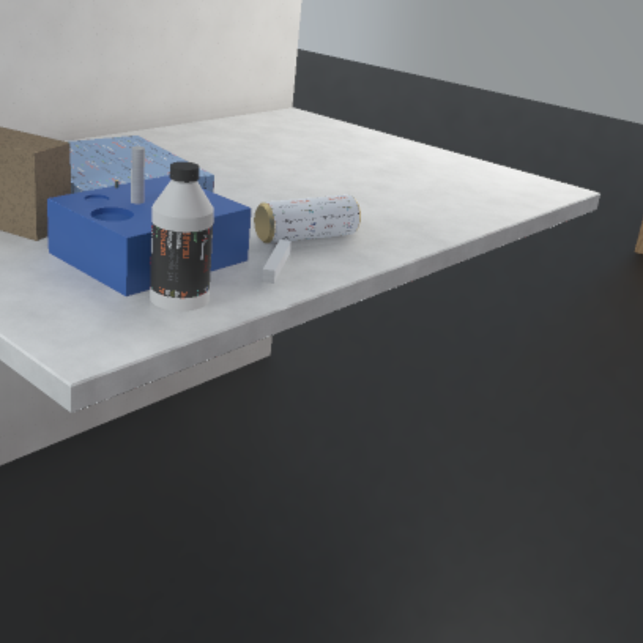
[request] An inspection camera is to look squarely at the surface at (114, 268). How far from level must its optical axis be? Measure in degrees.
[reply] 0
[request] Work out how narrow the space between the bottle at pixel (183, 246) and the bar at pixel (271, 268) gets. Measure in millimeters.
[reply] 76
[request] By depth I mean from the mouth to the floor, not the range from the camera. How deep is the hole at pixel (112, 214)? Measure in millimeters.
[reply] 7
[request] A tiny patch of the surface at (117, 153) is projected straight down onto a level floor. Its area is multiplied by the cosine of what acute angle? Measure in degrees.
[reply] 0
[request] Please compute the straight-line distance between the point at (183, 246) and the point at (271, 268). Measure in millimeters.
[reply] 146
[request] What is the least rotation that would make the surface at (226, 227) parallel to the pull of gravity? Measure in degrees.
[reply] 0
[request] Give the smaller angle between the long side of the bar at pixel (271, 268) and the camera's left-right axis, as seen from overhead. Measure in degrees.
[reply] 81
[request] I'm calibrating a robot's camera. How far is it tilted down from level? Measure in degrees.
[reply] 25
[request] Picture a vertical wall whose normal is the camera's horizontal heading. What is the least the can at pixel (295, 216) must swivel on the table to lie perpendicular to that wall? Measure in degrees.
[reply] 57
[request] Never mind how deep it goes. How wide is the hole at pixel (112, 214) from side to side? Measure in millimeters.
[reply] 48
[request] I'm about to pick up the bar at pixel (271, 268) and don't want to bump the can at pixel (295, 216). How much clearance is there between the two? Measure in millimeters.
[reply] 8
